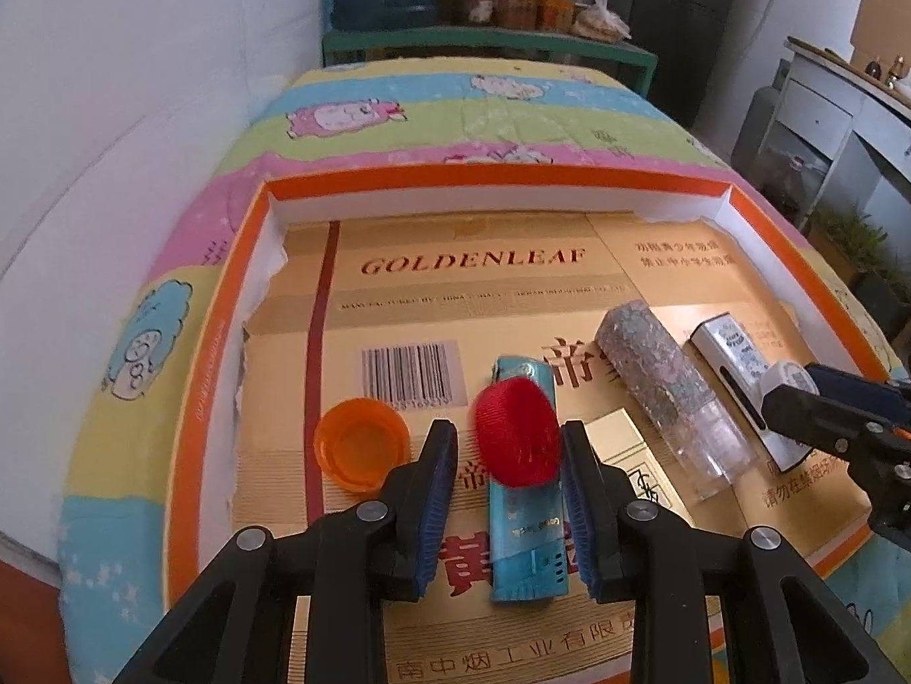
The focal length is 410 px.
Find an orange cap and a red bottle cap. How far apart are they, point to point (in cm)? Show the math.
Orange cap: pixel (362, 451), depth ≈ 11.7 cm
Red bottle cap: pixel (516, 433), depth ≈ 11.5 cm
Offset in the image plane ≈ 4.8 cm
Depth offset = 11.7 - 11.5 = 0.2 cm
Total distance = sqrt(offset in the image plane^2 + depth offset^2) = sqrt(4.8^2 + 0.2^2) = 4.8 cm
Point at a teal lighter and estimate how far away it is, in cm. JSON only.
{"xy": [527, 509], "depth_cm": 11.1}
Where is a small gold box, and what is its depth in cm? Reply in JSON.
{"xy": [628, 456], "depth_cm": 12.0}
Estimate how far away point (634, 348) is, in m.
0.149
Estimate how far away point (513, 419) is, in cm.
11.7
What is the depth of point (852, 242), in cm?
95.1
